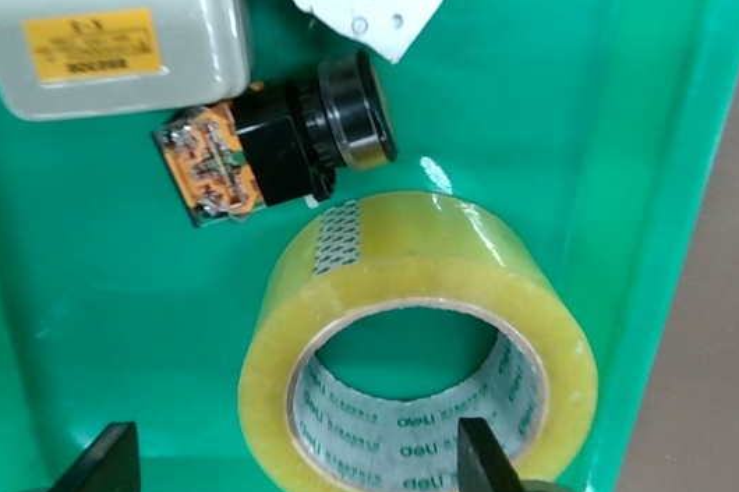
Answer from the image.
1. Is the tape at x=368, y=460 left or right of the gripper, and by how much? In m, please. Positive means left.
-0.023
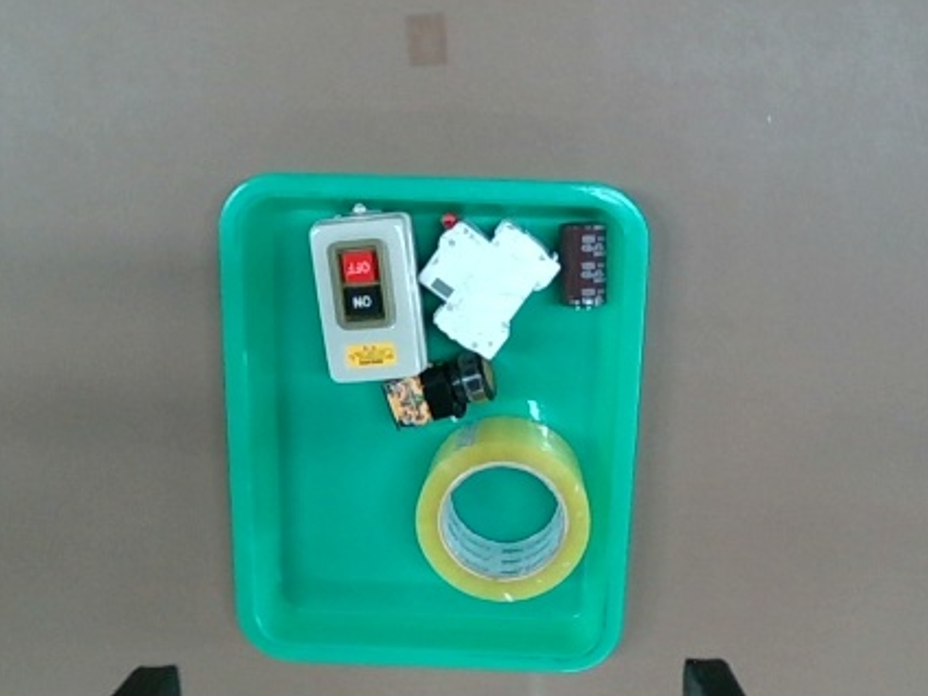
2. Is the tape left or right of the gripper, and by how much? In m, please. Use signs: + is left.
-0.007
